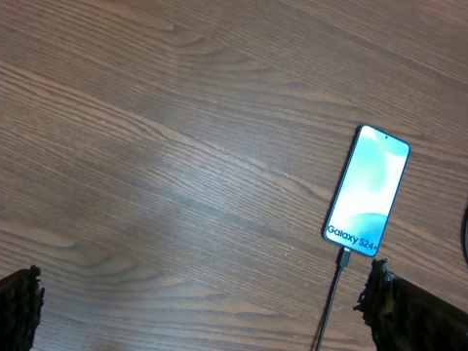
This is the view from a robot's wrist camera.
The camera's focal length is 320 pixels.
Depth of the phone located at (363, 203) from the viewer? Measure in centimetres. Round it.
40 centimetres

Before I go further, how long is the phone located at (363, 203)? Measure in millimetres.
155 millimetres

